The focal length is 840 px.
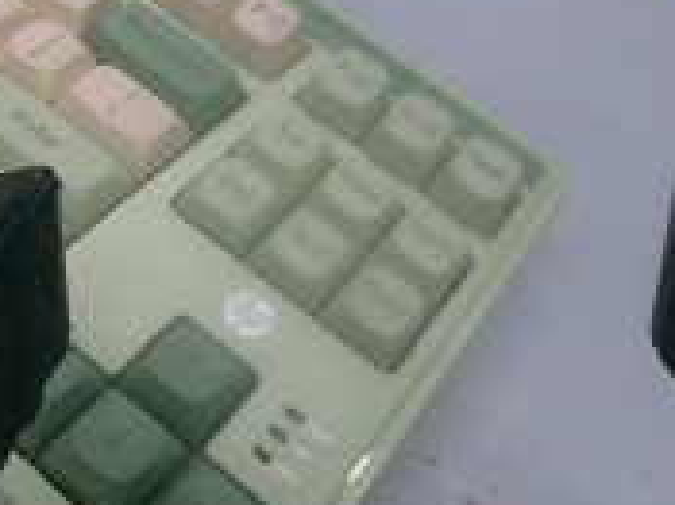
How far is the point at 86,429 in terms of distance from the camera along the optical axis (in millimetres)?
137

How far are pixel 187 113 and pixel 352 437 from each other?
0.261 ft

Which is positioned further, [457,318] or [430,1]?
[430,1]

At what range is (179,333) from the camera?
0.504 ft

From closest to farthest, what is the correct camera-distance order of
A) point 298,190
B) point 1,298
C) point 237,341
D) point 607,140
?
point 1,298, point 237,341, point 298,190, point 607,140

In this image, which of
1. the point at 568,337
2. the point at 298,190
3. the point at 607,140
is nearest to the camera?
the point at 298,190

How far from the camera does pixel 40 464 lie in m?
0.14

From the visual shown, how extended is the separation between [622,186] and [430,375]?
0.14m

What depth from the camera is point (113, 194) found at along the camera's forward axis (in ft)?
0.56

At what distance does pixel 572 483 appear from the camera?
0.20 metres

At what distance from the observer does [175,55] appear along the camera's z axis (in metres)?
0.19

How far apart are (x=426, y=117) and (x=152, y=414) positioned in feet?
0.32

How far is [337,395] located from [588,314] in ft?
0.33

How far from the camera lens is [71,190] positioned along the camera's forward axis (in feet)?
0.53

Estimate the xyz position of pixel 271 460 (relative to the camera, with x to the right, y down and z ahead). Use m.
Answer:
(-0.012, 0.037, 0.151)

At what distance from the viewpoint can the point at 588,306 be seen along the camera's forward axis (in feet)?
0.78

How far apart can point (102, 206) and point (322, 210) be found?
4.6cm

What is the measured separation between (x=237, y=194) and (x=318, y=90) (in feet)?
0.13

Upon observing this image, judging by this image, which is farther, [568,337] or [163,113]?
[568,337]

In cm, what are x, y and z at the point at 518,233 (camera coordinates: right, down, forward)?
(4.3, -0.5, 20.2)

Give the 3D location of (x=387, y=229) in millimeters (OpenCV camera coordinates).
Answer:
(11, -5, 186)

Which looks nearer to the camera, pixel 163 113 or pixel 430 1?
pixel 163 113

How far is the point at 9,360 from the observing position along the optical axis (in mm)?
82
